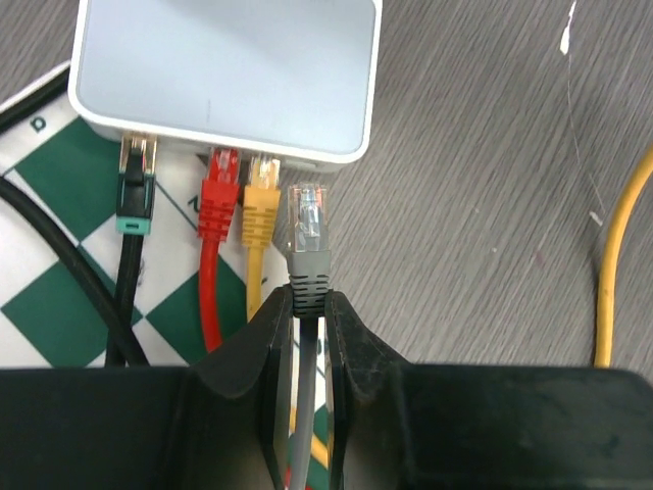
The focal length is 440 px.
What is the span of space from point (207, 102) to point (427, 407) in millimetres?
139

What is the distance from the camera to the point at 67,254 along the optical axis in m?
0.15

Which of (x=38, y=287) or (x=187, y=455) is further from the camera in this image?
(x=38, y=287)

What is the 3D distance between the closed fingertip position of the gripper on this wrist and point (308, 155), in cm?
5.1

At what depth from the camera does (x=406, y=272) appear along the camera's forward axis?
189mm

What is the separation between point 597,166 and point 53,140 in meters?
0.23

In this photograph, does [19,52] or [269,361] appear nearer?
[269,361]

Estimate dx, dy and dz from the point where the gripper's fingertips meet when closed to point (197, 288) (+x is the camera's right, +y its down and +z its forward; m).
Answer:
(-0.043, -0.002, 0.021)

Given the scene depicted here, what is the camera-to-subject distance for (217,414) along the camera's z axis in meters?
0.04

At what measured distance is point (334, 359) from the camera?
89 mm

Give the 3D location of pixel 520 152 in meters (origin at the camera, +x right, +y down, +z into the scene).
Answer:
(0.088, -0.042, 0.202)

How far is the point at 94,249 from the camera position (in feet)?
0.54

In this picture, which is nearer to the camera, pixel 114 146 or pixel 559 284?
pixel 114 146

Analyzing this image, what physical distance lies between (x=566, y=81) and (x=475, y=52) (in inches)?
1.85

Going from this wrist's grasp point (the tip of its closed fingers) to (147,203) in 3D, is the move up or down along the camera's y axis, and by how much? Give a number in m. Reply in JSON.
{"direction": "up", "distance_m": 0.033}

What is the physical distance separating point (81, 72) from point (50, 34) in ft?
0.15

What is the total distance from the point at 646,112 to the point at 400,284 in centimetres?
15.0

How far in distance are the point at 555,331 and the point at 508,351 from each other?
25mm

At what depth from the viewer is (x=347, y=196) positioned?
0.18 metres

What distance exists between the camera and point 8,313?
157mm

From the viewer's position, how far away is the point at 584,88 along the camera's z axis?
0.688ft

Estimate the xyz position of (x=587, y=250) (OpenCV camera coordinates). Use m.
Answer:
(0.121, 0.003, 0.207)

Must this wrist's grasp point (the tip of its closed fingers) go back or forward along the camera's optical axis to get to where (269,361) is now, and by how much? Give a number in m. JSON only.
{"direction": "back", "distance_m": 0.063}

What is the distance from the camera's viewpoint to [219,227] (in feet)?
0.52

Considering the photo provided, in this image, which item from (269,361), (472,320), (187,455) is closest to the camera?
(187,455)

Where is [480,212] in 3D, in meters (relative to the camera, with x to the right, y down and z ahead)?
(0.068, -0.014, 0.197)

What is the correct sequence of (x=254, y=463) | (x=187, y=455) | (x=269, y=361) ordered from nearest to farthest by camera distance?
(x=187, y=455) → (x=254, y=463) → (x=269, y=361)
